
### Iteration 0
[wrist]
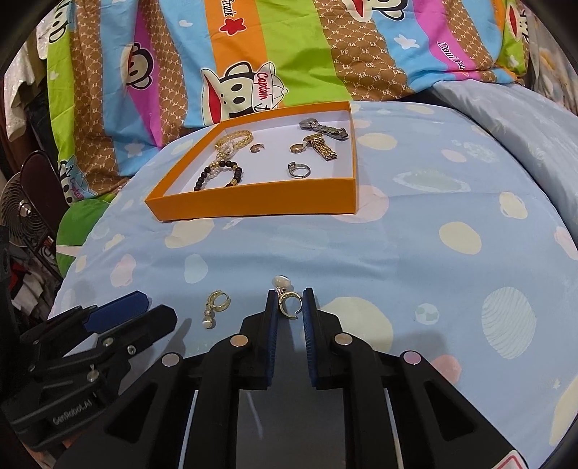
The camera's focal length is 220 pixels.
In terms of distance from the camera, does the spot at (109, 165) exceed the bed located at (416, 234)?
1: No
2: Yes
2: Yes

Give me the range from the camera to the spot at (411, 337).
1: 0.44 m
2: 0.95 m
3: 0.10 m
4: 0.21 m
3: 0.10 m


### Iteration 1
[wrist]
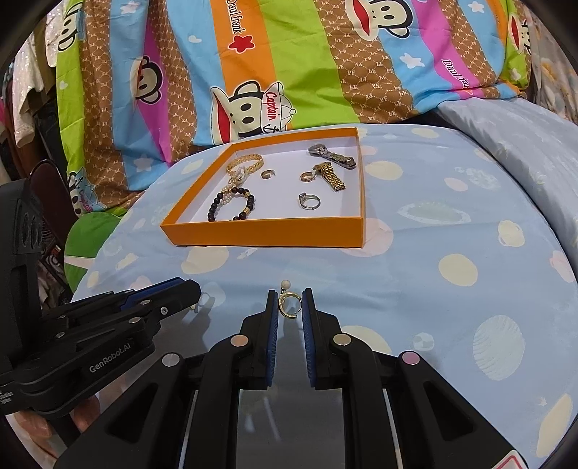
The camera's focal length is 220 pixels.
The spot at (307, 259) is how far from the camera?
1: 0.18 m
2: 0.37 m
1: 0.18 m

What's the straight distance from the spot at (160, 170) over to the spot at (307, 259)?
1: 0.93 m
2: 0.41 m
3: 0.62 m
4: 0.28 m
3: 0.62 m

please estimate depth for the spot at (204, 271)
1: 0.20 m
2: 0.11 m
1: 0.20 m


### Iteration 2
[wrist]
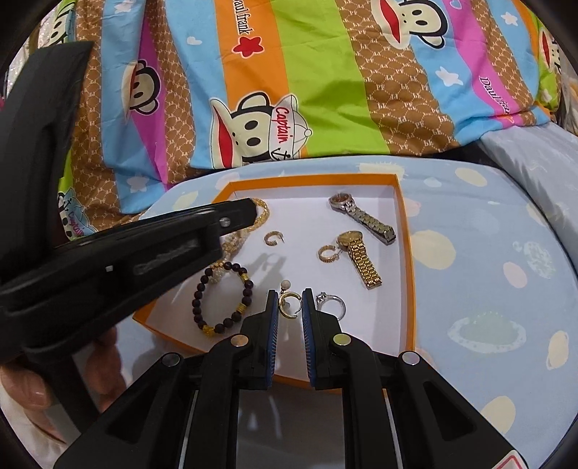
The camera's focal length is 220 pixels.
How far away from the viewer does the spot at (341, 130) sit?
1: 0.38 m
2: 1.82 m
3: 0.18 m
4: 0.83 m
1: 0.38 m

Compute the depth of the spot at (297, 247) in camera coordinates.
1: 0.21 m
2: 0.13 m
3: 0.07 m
1: 0.21 m

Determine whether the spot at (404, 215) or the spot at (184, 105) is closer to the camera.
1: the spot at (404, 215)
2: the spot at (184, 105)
1: the spot at (404, 215)

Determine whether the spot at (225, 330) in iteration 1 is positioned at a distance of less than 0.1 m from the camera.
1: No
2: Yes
1: No

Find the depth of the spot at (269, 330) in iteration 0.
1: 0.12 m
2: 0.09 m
2: 0.09 m

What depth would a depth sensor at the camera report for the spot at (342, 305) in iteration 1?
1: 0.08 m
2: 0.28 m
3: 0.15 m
3: 0.15 m

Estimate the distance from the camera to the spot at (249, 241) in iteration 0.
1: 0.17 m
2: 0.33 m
1: 0.17 m

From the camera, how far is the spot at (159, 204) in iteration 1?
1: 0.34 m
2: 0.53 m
1: 0.34 m

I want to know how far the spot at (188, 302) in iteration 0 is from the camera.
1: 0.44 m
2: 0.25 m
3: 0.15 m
3: 0.15 m

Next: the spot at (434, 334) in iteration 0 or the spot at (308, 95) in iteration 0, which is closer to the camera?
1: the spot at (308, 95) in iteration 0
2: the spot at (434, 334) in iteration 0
2: the spot at (434, 334) in iteration 0

